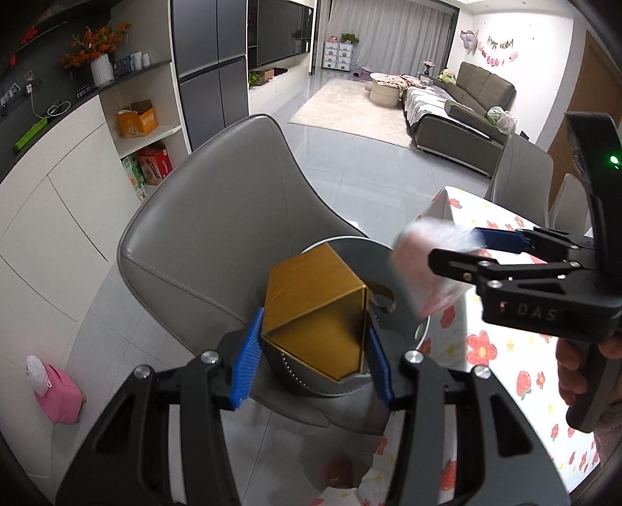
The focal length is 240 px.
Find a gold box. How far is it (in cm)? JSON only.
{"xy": [316, 301], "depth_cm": 11.2}
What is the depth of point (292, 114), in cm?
237.8
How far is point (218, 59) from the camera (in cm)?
113.4
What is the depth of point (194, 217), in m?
0.271
